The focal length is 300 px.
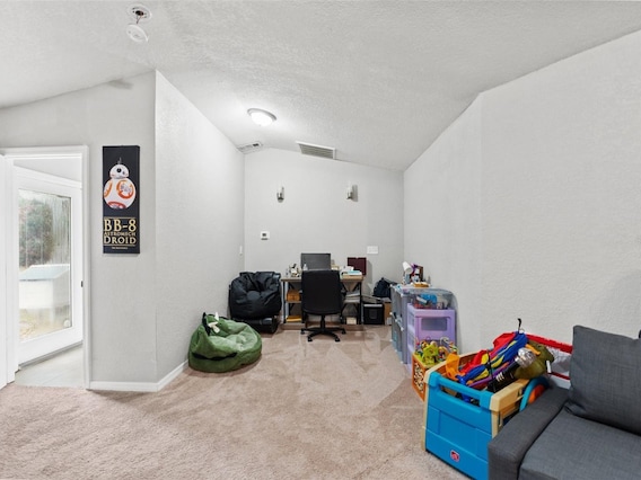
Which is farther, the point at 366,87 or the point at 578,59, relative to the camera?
the point at 366,87

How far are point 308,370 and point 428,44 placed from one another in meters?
2.84

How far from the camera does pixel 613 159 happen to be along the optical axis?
1.69 m

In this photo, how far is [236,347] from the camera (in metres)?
2.97

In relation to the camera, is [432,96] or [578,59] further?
[432,96]

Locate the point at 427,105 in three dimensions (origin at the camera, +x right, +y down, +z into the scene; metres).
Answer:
(0.90, -1.15, 2.54)

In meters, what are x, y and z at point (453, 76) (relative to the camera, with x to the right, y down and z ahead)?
(0.92, -1.15, 2.09)

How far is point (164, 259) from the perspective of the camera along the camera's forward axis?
103 inches

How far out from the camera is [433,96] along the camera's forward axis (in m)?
2.38

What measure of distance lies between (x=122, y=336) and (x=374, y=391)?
219 centimetres

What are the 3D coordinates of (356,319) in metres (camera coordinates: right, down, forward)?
(0.53, 1.20, 4.49)

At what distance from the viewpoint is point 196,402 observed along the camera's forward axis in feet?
7.63

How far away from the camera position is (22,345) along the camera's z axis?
303 cm

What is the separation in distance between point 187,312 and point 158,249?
0.82 metres

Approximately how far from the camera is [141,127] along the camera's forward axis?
2492 mm

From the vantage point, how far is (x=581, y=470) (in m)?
1.13

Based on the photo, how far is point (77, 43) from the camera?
205cm

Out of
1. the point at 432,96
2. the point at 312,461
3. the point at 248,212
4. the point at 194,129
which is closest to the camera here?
the point at 312,461

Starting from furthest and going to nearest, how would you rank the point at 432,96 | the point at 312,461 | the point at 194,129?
the point at 194,129 > the point at 432,96 > the point at 312,461

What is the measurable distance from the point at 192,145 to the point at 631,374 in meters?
3.61

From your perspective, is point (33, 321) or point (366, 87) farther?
point (33, 321)

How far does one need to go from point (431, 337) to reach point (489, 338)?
60cm

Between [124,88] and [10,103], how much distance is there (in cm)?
103
